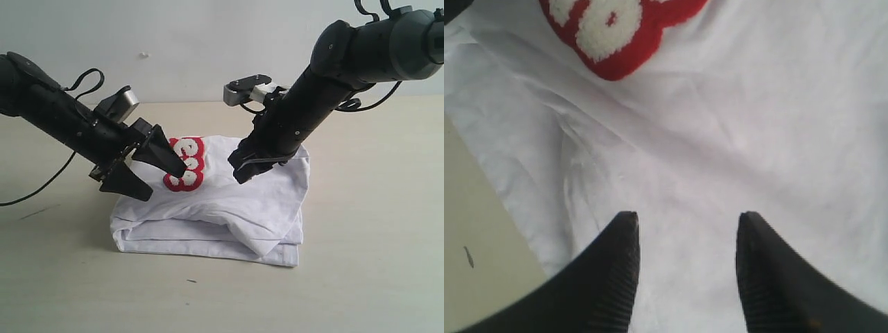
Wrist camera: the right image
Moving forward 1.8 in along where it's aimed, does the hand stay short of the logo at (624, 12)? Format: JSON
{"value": true}
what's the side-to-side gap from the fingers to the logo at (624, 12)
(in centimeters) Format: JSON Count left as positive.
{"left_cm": 2.9}
